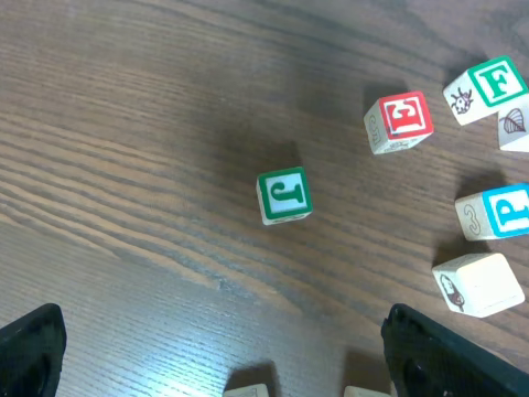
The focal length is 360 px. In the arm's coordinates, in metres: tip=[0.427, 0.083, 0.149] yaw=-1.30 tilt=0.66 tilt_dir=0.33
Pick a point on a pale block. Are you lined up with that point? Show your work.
Pale block: pixel (476, 280)
Going straight down, the gripper lands at: (228, 293)
Offset right in the picture ~ 0.149 m
Offset up in the picture ~ 0.009 m
Picture right, in the arm's axes = (cos(yaw), sin(yaw)) = (cos(-1.30), sin(-1.30)) = (0.267, -0.964)
Picture up, in the arm's axes = (-sin(yaw), cos(yaw)) = (0.964, 0.267)
Move = offset right * picture right + offset up * picture up = 0.149 * (0.267, -0.964) + 0.009 * (0.964, 0.267) = (0.048, -0.141) m
New position = tip + move = (0.427, 0.083) + (0.048, -0.141) = (0.475, -0.058) m
Distance to move = sqrt(0.048**2 + (-0.141)**2) = 0.149 m
Lined up (within 0.02 m)? 0.149 >= 0.02, so no
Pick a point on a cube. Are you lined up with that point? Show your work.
Cube: pixel (498, 213)
Going straight down, the gripper lands at: (228, 293)
Offset right in the picture ~ 0.167 m
Offset up in the picture ~ 0.050 m
Picture right, in the arm's axes = (cos(yaw), sin(yaw)) = (cos(-1.30), sin(-1.30)) = (0.267, -0.964)
Picture up, in the arm's axes = (-sin(yaw), cos(yaw)) = (0.964, 0.267)
Move = offset right * picture right + offset up * picture up = 0.167 * (0.267, -0.964) + 0.050 * (0.964, 0.267) = (0.093, -0.148) m
New position = tip + move = (0.427, 0.083) + (0.093, -0.148) = (0.520, -0.065) m
Distance to move = sqrt(0.093**2 + (-0.148)**2) = 0.175 m
Lined up (within 0.02 m)? 0.175 >= 0.02, so no
